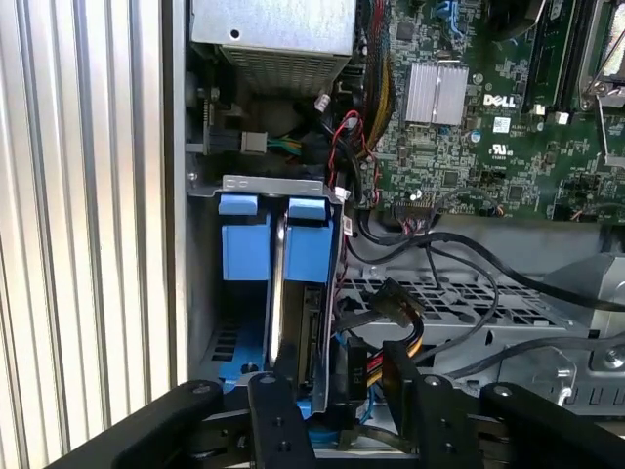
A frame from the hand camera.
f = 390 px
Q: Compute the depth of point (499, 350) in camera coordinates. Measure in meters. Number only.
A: 0.264
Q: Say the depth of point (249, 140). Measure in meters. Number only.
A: 0.217
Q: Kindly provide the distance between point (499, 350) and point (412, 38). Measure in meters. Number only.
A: 0.234
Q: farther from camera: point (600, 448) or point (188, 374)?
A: point (188, 374)
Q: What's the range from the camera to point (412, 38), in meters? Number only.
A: 0.287
